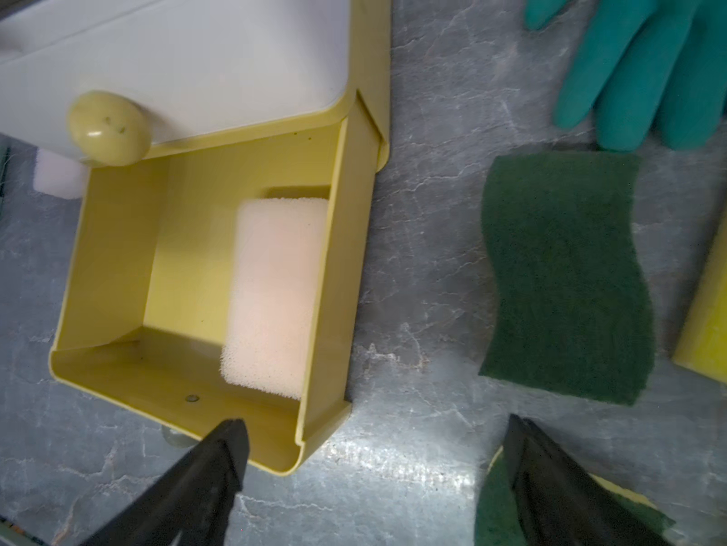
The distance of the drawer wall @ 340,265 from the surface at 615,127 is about 6.1 inches.
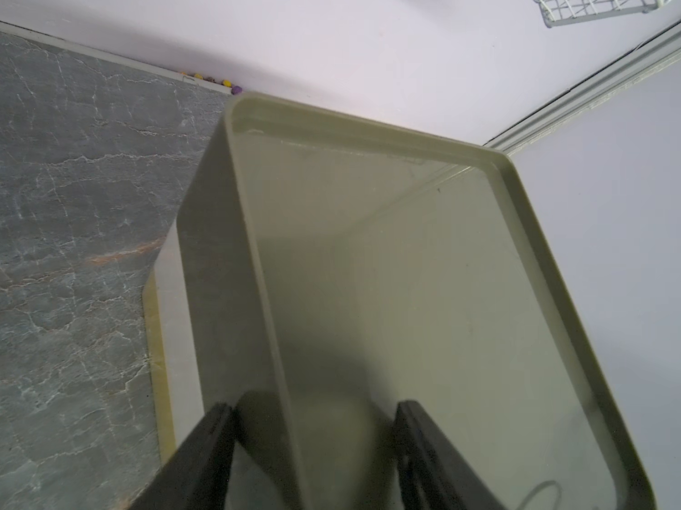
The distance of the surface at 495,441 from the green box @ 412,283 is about 2.7 inches.
